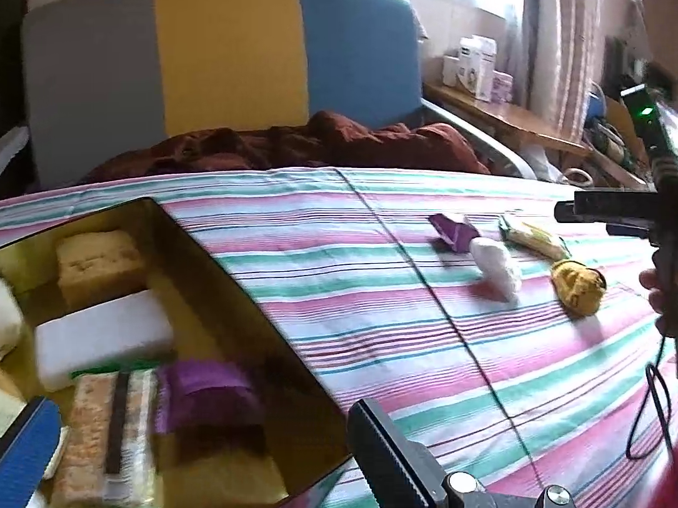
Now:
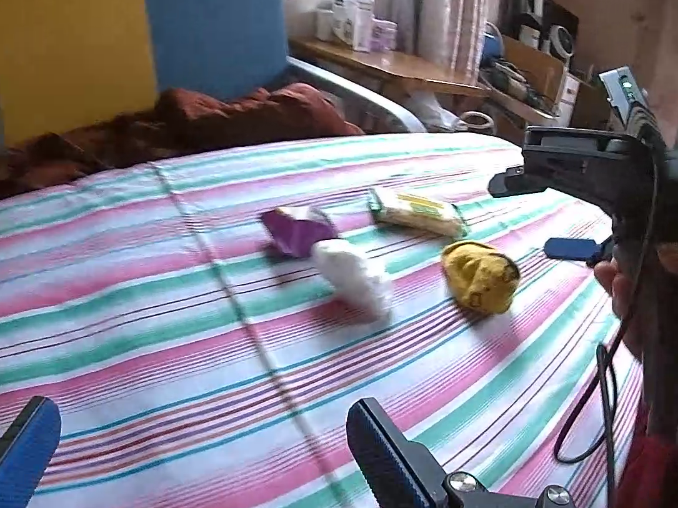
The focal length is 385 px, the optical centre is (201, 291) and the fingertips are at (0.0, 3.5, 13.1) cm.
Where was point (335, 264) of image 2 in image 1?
[486, 254]
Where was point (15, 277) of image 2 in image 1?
[238, 226]
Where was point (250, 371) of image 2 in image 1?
[436, 314]
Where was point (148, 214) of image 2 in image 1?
[341, 202]
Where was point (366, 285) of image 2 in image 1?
[506, 272]
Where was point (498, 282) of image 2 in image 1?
[591, 287]
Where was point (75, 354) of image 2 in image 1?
[304, 285]
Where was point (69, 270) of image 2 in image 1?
[286, 229]
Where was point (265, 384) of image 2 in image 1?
[446, 324]
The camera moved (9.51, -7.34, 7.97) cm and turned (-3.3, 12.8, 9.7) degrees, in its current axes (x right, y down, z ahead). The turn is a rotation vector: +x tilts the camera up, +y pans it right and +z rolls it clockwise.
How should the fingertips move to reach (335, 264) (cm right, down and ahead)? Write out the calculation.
In image 1: (486, 254)
Lens distortion: too large to triangulate
Estimated depth ~ 25.4 cm
Right of the camera ~ 9.2 cm
Down from the camera ~ -1.9 cm
Offset = (right, down, depth) - fingertips = (9.2, -1.9, 25.4) - (0.0, 3.5, 13.1) = (9.2, -5.4, 12.3) cm
Would closing now pinch that exact spot? no
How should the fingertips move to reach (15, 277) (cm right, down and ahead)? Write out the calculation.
In image 1: (238, 226)
Lens distortion: too large to triangulate
Estimated depth ~ 29.6 cm
Right of the camera ~ -15.6 cm
Down from the camera ~ -1.2 cm
Offset = (right, down, depth) - fingertips = (-15.6, -1.2, 29.6) - (0.0, 3.5, 13.1) = (-15.6, -4.7, 16.5) cm
Would closing now pinch that exact spot? no
